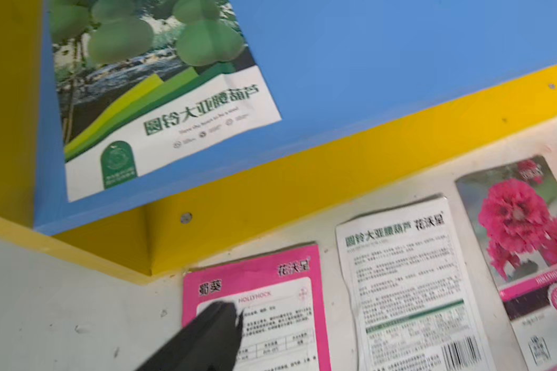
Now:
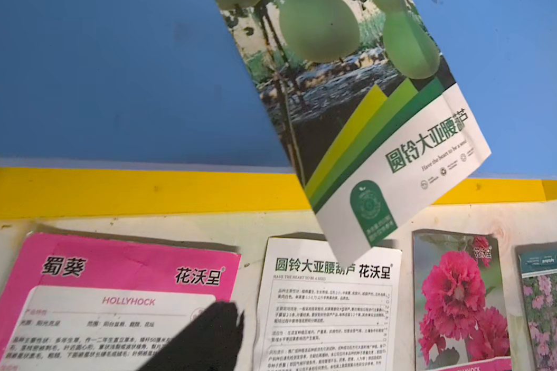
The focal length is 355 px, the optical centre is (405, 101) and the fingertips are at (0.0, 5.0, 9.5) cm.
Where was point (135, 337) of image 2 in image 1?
[266, 318]
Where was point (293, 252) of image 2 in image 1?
[356, 229]
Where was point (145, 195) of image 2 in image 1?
[240, 226]
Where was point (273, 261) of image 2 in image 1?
[343, 241]
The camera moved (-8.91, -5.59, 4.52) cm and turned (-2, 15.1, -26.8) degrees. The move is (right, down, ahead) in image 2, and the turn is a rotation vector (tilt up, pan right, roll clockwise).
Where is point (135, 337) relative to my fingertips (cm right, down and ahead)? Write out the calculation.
Match in image 1: (266, 318)
Lens distortion: small
Without the rotation = (266, 318) rotated by (2, -15.1, 26.8) degrees = (47, 218)
Parallax in y = 218 - 337 = -119 px
Pixels from centre = 218 - 101 = 117 px
Depth = (focal length * move down - pixels from centre * move ahead) / parallax = (355 * (-5.59) - 117 * 4.52) / (-119) = (-1984.45 - 528.84) / (-119) = -2513.29 / (-119) = 21.1 cm
Right of the camera: about -16.1 cm
Down from the camera: about 13.0 cm
From the fingertips = (right, down, depth) - fingertips = (-16.1, 13.0, 21.1) - (0.0, 5.0, 9.5) = (-16.1, 8.0, 11.6) cm
Between the fingers? no
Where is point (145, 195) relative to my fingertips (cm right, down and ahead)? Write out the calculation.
Match in image 1: (240, 226)
Lens distortion: small
Without the rotation = (240, 226) rotated by (2, -15.1, 26.8) degrees = (65, 108)
Parallax in y = 108 - 195 = -87 px
Pixels from centre = 108 - 101 = 7 px
Depth = (focal length * move down - pixels from centre * move ahead) / parallax = (355 * (-5.59) - 7 * 4.52) / (-87) = (-1984.45 - 31.64) / (-87) = -2016.09 / (-87) = 23.2 cm
Right of the camera: about -17.0 cm
Down from the camera: about 5.6 cm
From the fingertips = (right, down, depth) - fingertips = (-17.0, 5.6, 23.2) - (0.0, 5.0, 9.5) = (-17.0, 0.6, 13.7) cm
Between the fingers? no
